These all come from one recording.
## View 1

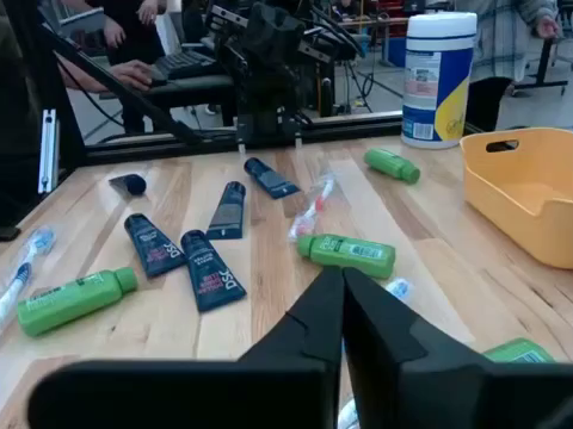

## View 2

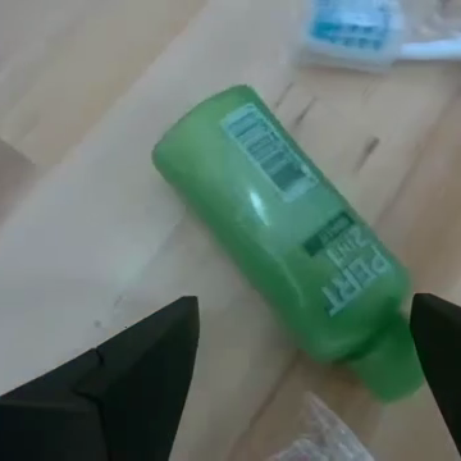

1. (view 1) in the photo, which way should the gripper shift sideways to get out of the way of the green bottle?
Right.
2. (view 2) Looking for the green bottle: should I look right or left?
Right.
